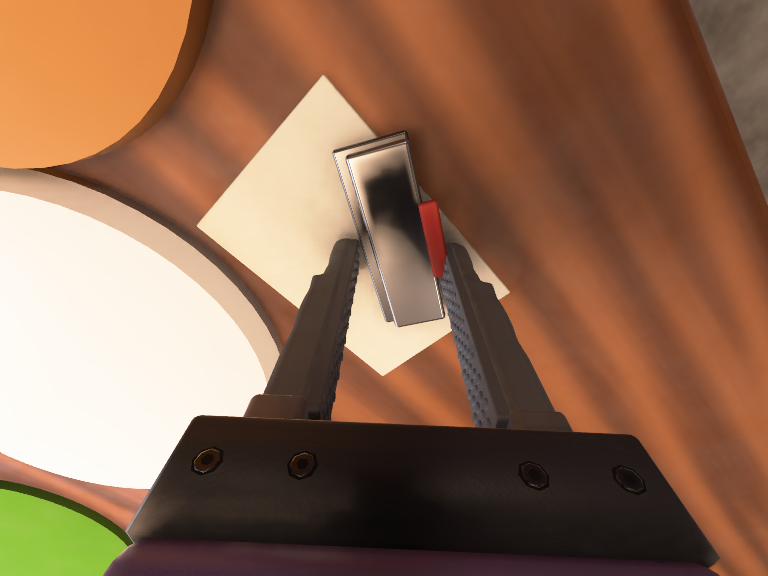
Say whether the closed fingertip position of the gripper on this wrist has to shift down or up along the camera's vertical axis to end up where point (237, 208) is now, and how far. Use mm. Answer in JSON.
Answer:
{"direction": "up", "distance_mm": 21}

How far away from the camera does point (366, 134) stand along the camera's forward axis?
14.0 centimetres

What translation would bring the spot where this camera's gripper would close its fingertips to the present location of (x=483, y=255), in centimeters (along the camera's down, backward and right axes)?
(-0.1, 0.0, 4.1)

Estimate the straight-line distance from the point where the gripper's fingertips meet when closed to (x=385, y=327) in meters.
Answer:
0.044

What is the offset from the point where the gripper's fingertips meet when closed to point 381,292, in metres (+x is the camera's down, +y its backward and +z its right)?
(0.018, -0.007, -0.009)

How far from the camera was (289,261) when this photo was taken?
0.558ft

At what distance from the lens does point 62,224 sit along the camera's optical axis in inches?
5.89

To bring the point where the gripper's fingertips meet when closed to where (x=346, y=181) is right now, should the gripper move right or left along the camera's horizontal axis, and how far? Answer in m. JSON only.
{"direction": "left", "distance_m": 0.024}

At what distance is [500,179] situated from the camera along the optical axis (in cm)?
14.9

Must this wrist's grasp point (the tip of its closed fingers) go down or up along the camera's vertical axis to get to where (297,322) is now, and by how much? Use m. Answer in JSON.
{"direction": "down", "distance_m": 0.026}

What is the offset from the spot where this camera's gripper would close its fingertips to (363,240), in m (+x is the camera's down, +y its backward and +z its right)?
(-0.007, 0.007, -0.017)

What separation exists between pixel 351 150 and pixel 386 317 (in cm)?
8.4

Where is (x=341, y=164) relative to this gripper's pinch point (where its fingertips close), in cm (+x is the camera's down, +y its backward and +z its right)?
(-3.6, 2.4, -2.5)

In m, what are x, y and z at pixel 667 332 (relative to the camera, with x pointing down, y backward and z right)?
(0.024, -0.188, 0.156)

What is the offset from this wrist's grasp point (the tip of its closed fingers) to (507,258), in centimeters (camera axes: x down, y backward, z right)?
(0.1, -0.1, 5.3)

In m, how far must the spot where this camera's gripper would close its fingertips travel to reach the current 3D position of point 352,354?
0.070

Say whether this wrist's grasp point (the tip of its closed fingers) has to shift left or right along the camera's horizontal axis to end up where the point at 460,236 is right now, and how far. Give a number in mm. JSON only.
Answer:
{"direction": "right", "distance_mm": 28}

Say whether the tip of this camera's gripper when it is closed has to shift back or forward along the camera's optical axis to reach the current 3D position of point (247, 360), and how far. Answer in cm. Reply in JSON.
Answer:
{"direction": "forward", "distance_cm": 2.0}
